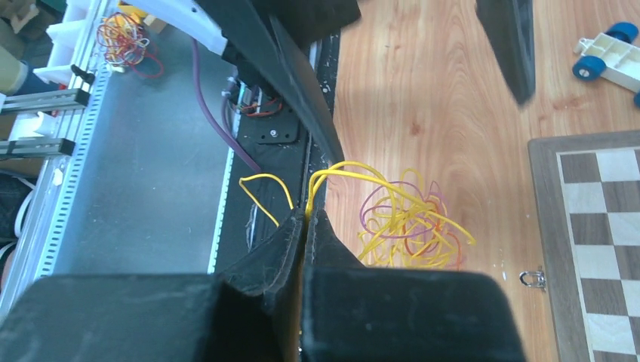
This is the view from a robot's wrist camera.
What depth does the camera see the spot at pixel (399, 237) at?
Answer:
I'd estimate 385 mm.
At what distance from the camera does the spot at pixel (358, 191) appear?
Answer:
It's 426 mm away.
Can you tell if the spot at pixel (198, 167) is more than 400 mm away from the camera?
Answer:
yep
